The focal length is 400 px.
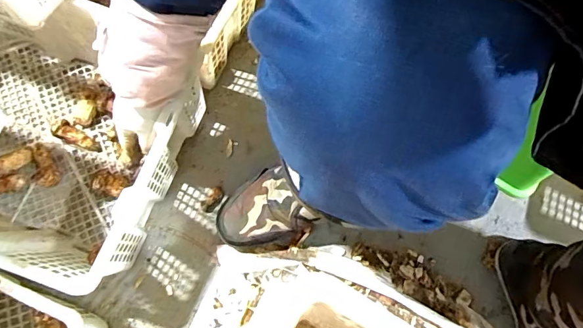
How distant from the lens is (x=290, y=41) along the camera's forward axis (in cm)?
17.7

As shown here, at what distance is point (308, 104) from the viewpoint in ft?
0.591

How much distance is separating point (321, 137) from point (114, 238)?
37.0 centimetres

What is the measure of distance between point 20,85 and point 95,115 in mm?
173

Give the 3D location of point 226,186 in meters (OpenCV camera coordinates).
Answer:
(-0.110, 0.037, 0.665)

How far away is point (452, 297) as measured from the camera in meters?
0.625

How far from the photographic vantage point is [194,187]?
2.178ft

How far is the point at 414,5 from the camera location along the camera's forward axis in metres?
0.159

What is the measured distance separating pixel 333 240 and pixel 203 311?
0.231 m

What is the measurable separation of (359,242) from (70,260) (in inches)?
17.06

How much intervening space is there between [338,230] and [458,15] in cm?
52.1

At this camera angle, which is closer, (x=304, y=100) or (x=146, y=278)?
(x=304, y=100)

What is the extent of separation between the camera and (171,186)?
66.1 cm

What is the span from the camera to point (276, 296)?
1.796 feet

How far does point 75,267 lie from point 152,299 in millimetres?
132

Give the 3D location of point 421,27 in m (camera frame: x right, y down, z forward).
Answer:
(0.052, -0.054, 0.160)

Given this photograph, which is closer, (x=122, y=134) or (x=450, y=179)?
(x=450, y=179)

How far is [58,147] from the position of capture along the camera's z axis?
0.662 metres

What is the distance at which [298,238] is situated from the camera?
0.639 meters

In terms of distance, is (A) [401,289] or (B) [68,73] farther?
(B) [68,73]

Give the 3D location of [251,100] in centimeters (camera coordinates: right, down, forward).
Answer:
(-7.2, -11.4, 71.0)

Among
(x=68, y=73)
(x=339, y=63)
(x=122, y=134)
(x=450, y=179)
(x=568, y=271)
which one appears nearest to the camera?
(x=339, y=63)

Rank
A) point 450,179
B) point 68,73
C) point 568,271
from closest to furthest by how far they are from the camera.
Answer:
point 450,179
point 568,271
point 68,73
